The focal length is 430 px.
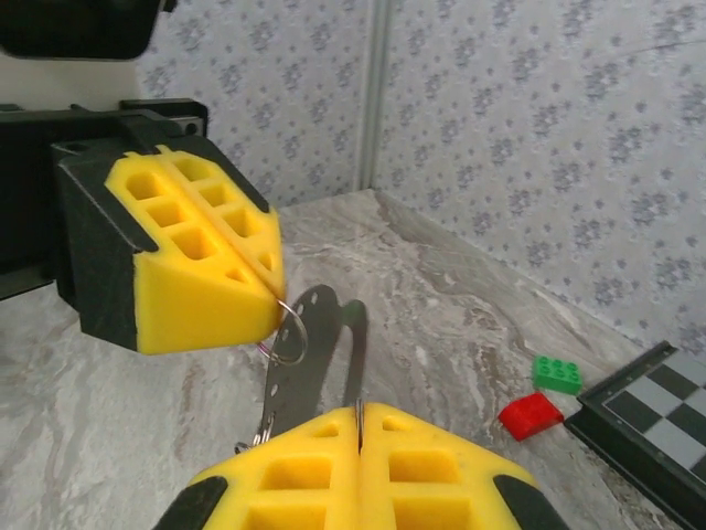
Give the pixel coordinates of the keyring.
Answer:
[305, 335]

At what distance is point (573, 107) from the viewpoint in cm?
58.8

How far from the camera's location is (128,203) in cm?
11.5

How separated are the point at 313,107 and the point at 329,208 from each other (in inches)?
7.73

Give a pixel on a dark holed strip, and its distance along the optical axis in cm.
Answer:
(293, 366), 13.6 cm

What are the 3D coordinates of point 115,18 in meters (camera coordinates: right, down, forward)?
(-0.067, -0.069, 0.120)

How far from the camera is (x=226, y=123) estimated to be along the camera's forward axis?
746 millimetres

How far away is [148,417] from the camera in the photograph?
1.375 ft

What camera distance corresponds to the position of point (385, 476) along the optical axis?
0.211 ft

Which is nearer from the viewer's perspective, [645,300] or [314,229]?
[645,300]

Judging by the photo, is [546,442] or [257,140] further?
[257,140]

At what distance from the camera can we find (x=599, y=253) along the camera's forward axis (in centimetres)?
60.9

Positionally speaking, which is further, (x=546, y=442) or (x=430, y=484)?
(x=546, y=442)

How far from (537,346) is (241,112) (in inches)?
23.85

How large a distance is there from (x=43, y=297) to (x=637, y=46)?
805mm

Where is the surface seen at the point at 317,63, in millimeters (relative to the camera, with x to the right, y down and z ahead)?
(-69, -373, 793)

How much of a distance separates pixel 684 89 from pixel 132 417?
690 mm

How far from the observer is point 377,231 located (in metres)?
0.78

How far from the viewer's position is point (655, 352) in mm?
496
